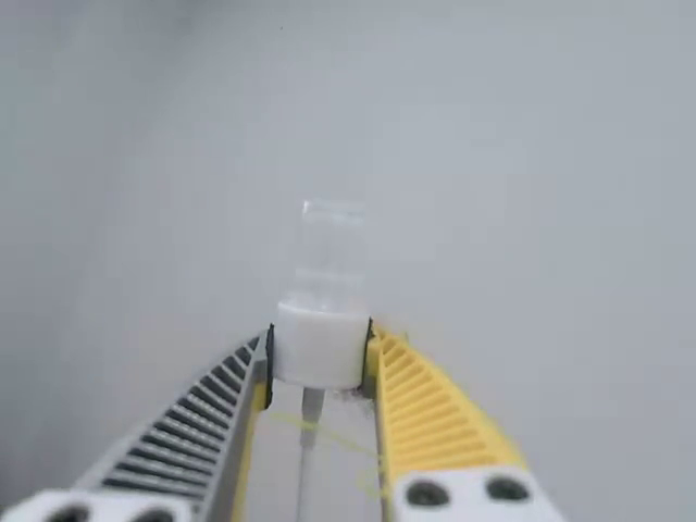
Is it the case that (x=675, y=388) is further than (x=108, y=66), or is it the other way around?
(x=108, y=66)

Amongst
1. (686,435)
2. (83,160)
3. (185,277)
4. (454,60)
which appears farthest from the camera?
(83,160)

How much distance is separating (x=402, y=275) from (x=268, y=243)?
0.608 ft

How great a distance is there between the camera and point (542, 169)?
413mm

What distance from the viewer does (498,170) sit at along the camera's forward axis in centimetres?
43.1

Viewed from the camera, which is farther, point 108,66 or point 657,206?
point 108,66

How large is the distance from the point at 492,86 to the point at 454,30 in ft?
0.25

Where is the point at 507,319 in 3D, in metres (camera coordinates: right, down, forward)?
(0.141, 0.053, 0.408)

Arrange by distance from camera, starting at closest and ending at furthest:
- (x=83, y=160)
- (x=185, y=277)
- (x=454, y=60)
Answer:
1. (x=454, y=60)
2. (x=185, y=277)
3. (x=83, y=160)

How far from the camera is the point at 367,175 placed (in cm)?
51.3

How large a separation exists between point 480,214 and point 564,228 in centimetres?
6.9

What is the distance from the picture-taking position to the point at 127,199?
75.5 cm

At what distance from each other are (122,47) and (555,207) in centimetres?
73.3

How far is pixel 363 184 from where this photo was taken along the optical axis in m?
0.51

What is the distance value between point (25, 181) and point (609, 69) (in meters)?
0.96

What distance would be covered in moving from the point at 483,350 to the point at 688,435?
14.7cm

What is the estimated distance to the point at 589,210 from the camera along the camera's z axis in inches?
15.30

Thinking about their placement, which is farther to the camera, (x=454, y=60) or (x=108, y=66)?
(x=108, y=66)

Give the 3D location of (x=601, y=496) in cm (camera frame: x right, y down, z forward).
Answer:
(18.9, 17.2, 35.1)

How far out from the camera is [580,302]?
381 millimetres

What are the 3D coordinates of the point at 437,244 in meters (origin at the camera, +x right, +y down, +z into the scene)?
(0.094, -0.010, 0.453)

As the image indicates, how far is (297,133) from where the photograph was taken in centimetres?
57.8

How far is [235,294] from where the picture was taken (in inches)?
23.63
